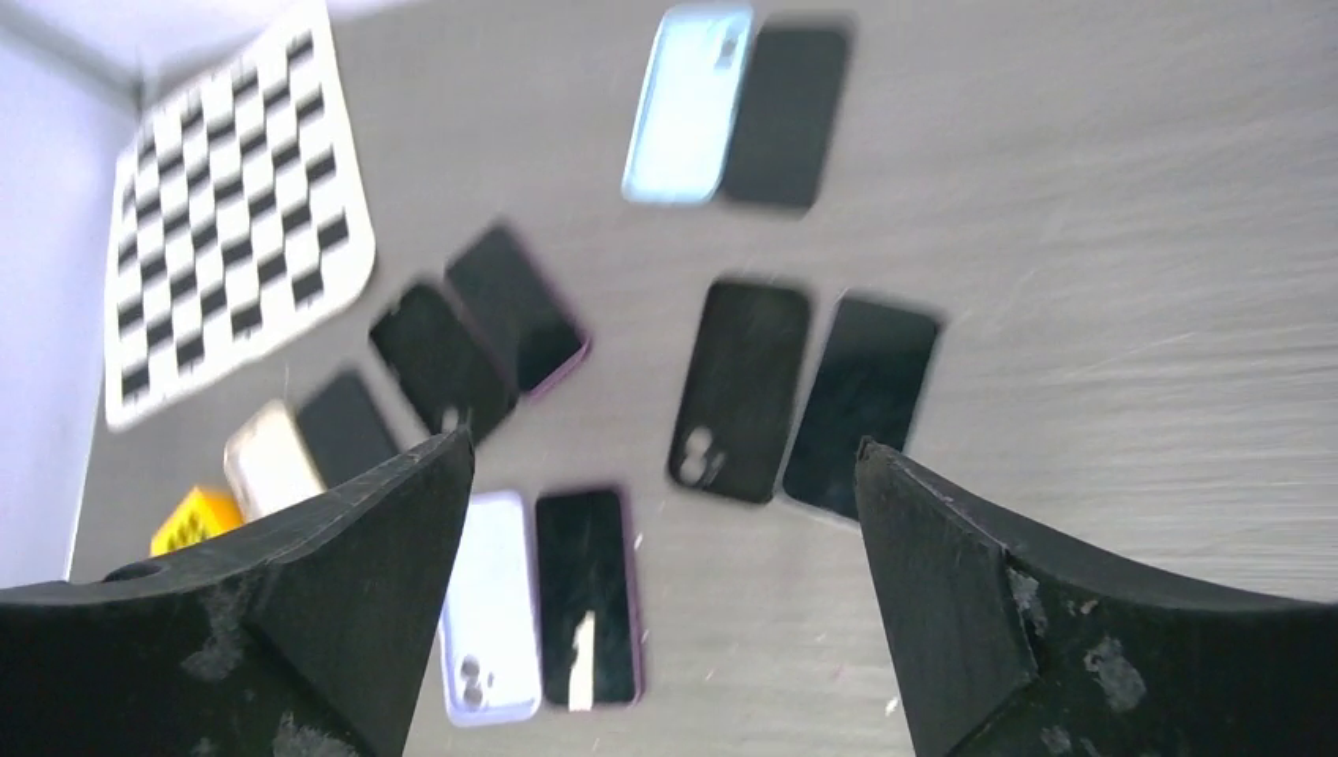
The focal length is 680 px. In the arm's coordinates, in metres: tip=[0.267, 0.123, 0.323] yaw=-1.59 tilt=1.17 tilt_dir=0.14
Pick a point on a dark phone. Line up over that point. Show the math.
Dark phone: pixel (736, 409)
Spot straight below the gripper: (835, 526)
Error right in the picture ≈ -0.061 m
Error up in the picture ≈ 0.078 m
Picture right, in the arm's axes = (cos(yaw), sin(yaw)) = (cos(-1.59), sin(-1.59)) = (-0.019, -1.000)
Picture up, in the arm's axes = (-sin(yaw), cos(yaw)) = (1.000, -0.019)
Move = error right * picture right + error up * picture up = -0.061 * (-0.019, -1.000) + 0.078 * (1.000, -0.019) = (0.079, 0.060) m
New position = tip + move = (0.267, 0.123) + (0.079, 0.060) = (0.346, 0.183) m
Length of the move = sqrt(0.079^2 + 0.060^2) = 0.099 m
Already lined up (within 0.02 m)? 0.099 >= 0.02, so no
